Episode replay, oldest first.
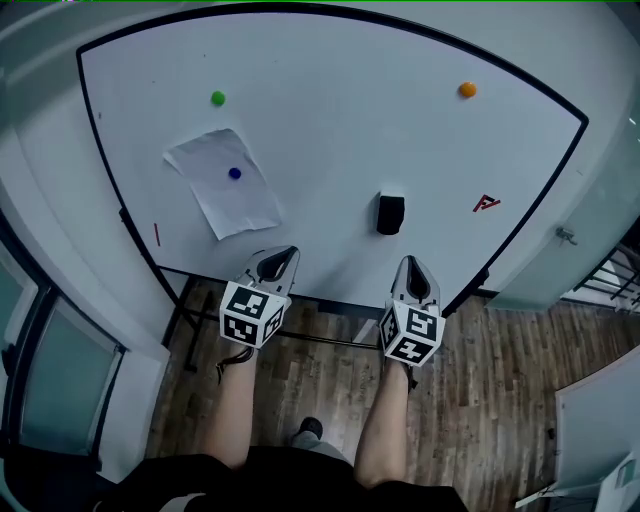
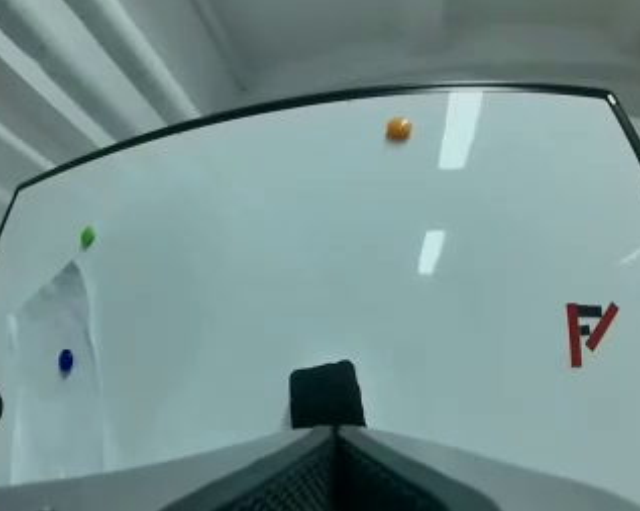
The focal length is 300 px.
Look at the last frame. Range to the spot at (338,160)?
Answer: 34.9 cm
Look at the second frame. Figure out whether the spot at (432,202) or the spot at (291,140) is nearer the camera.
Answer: the spot at (432,202)
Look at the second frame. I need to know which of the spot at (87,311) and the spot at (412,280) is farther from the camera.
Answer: the spot at (87,311)
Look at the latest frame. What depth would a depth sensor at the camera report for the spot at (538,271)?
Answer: 24.4 cm
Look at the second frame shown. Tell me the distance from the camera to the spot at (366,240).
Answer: 29.8 cm
